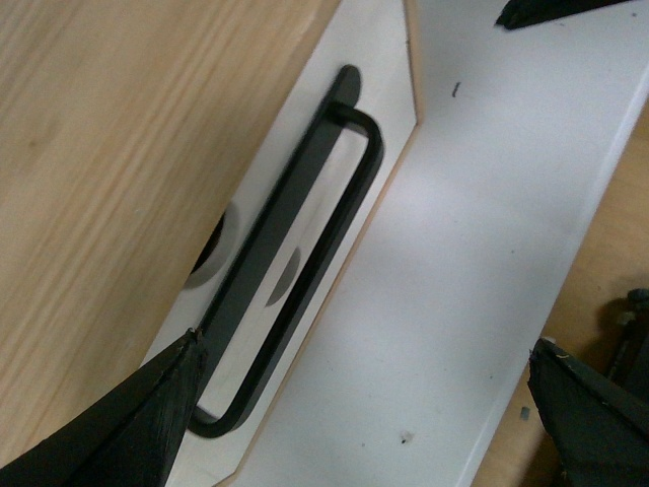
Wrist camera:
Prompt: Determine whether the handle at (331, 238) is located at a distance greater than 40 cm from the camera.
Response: No

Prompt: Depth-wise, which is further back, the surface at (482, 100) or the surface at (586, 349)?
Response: The surface at (586, 349)

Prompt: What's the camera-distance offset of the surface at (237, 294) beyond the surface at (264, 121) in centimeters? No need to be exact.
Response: 3 cm

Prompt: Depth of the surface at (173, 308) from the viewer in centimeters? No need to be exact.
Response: 15 cm

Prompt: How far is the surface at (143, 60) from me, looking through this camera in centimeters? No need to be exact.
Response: 18 cm

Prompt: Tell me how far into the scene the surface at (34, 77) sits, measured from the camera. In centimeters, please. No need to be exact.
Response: 20 cm

